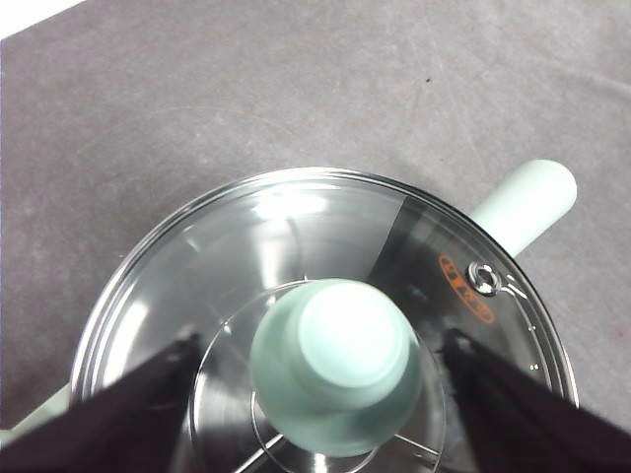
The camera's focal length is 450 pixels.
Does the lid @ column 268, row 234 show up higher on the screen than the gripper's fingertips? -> Yes.
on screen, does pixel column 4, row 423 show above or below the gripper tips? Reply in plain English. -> Pixel column 4, row 423 appears below the gripper tips in the picture.
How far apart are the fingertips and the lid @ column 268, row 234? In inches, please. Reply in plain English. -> Distance from the claw tips to the lid @ column 268, row 234 is estimated at 2.6in.
